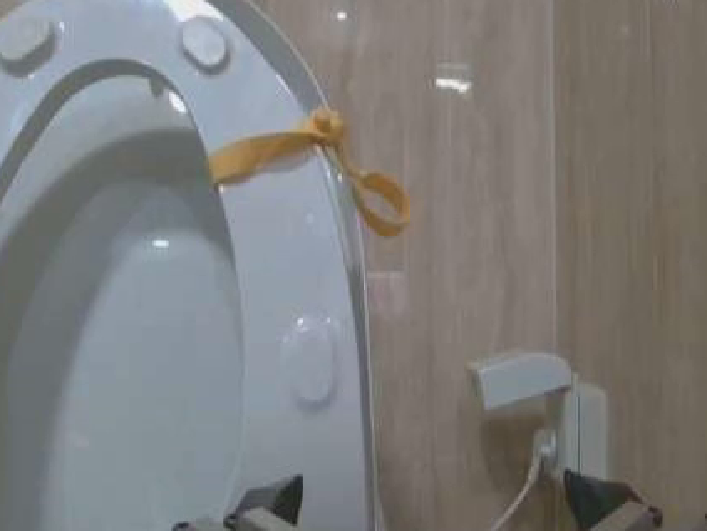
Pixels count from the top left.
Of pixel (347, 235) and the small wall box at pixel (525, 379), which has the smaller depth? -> Pixel (347, 235).
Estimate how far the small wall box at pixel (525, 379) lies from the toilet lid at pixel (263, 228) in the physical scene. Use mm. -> 359 mm.
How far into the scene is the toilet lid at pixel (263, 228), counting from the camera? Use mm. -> 405 mm.
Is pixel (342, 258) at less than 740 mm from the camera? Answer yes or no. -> Yes.
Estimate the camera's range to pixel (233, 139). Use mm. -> 421 mm.
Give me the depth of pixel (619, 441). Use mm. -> 582 mm.
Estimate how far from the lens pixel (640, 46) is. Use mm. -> 568 mm.
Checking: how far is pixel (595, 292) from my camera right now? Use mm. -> 654 mm.
